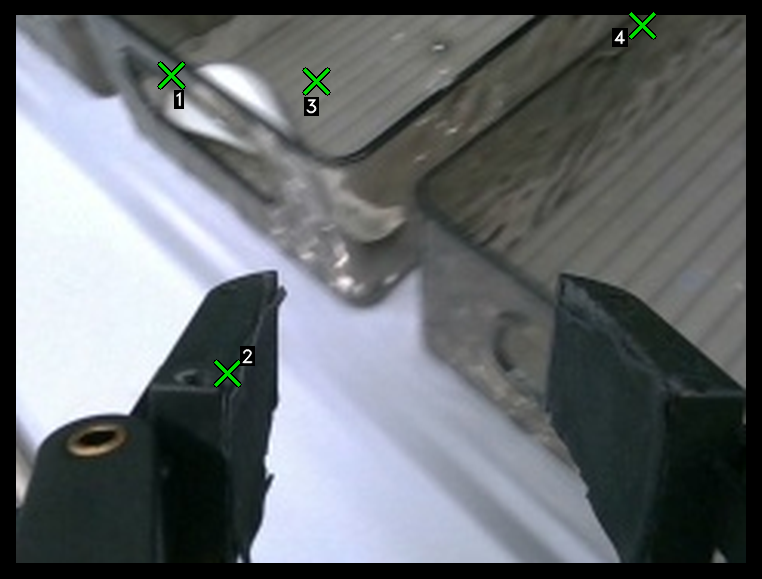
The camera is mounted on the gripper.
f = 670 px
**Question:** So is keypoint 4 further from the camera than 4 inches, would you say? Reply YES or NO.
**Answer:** YES

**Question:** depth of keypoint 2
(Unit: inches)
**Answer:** Somewhere near 2.8 inches.

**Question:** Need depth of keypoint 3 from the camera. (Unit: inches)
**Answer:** About 12.1 inches from the camera.

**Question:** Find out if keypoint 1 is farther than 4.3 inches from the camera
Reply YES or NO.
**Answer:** YES

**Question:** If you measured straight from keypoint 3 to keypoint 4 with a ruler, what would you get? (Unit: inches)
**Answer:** The distance is about 5.8 inches.

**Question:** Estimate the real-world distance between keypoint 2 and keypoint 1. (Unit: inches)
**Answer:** That's roughly 6.7 inches.

